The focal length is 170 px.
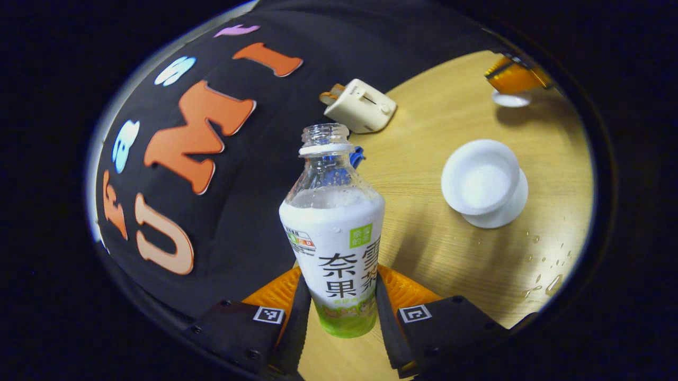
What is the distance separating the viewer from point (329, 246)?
75 mm

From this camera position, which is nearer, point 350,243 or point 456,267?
point 350,243

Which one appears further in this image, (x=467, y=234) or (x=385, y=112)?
(x=385, y=112)

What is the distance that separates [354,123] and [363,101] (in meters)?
0.105

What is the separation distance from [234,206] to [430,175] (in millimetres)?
552

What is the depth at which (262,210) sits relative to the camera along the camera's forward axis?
0.524m

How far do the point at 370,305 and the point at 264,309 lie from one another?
8.3cm

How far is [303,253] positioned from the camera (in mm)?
83

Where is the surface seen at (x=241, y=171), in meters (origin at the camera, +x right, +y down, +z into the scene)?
(-0.313, -0.085, 0.474)

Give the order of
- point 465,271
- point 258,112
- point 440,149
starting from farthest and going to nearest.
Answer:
point 258,112
point 440,149
point 465,271

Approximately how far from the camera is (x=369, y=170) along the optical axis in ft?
1.485

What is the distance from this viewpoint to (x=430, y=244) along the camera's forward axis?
7.97 inches

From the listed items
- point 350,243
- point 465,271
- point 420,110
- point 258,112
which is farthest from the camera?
point 258,112

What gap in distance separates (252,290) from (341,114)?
766mm

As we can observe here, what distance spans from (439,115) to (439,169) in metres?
0.168

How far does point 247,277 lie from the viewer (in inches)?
19.11

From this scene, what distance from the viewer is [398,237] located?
10.31 inches

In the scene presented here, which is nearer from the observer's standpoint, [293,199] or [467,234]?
[293,199]

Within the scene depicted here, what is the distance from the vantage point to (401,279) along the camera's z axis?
10.3 cm

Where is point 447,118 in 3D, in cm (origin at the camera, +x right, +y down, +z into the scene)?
(22.7, -18.2, 27.0)

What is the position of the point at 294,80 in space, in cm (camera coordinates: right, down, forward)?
(-18.2, -51.9, 51.9)

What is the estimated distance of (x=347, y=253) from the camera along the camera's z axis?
77 mm

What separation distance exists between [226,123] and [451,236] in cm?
65.9
